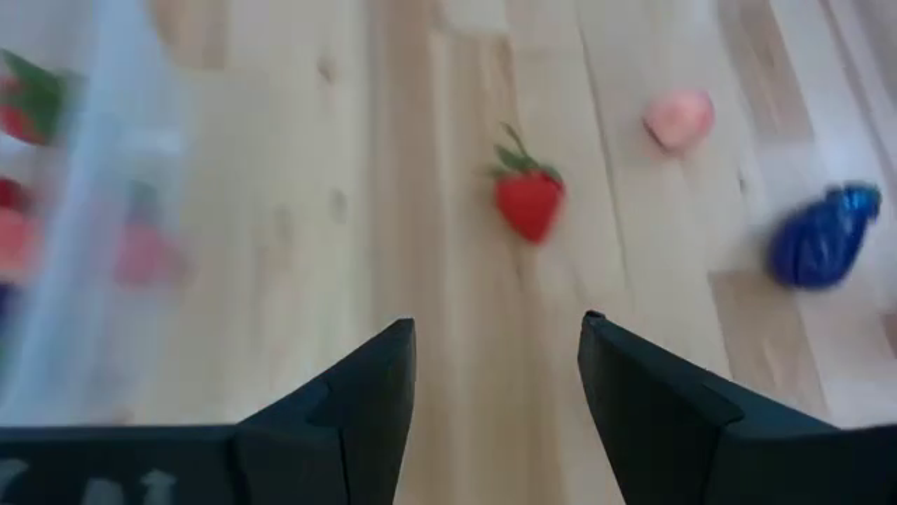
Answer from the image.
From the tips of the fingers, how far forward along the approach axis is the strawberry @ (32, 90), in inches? The strawberry @ (32, 90): 4.0 inches.
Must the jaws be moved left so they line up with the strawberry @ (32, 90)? yes
